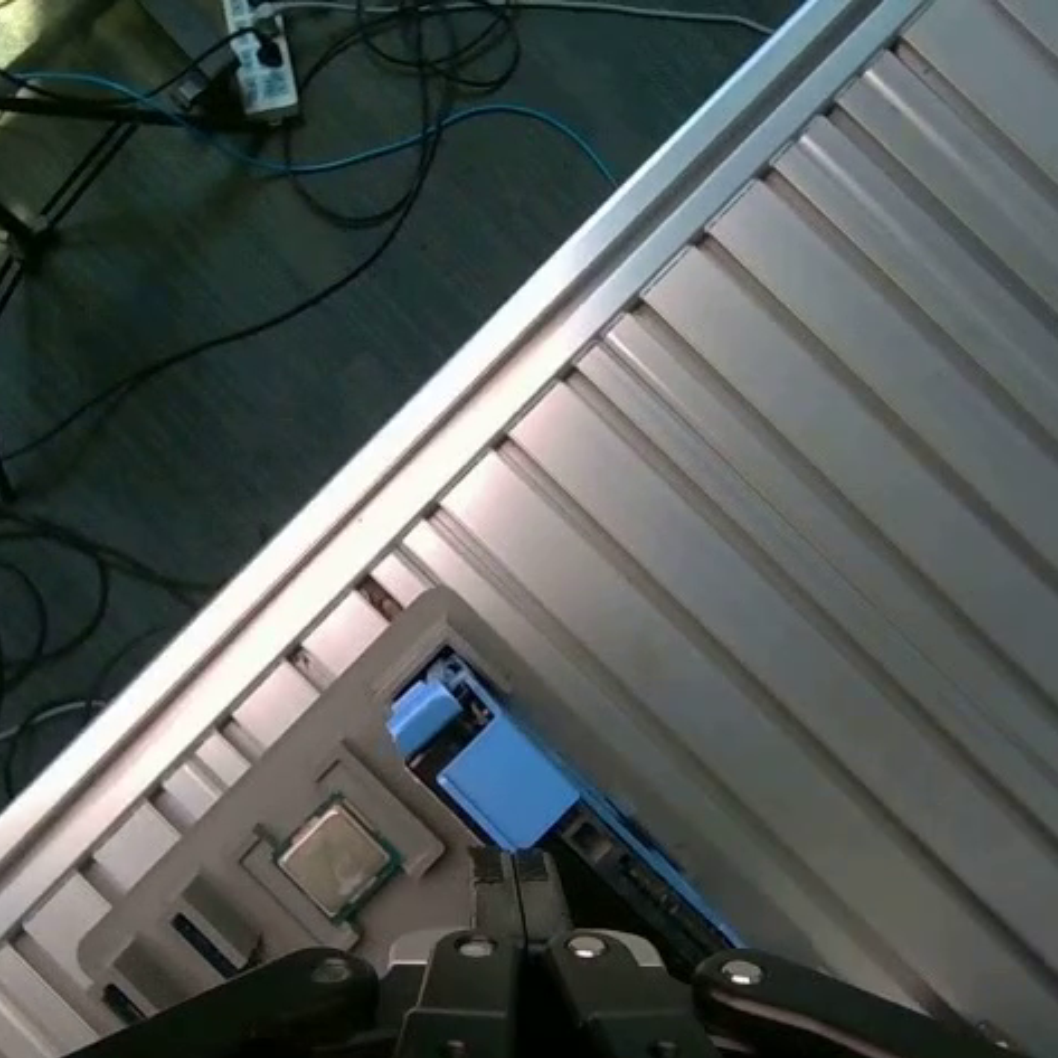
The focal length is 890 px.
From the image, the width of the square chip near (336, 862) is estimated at 37 mm.
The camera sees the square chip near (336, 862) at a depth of 335 mm.
